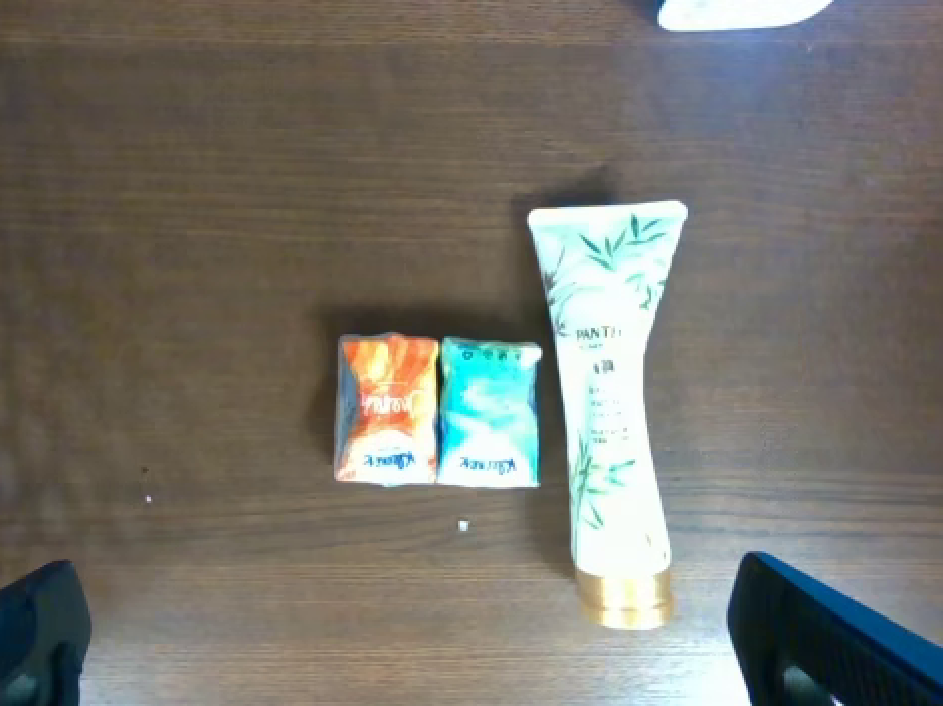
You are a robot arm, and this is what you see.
To keep the orange packet at (387, 385) from colliding with the tube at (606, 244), which sideways direction in the image should it not be moved, left or right?
right
Scanning the picture left to right like English text, which would you reach first, the tube or the orange packet at (387, 385)?
the orange packet
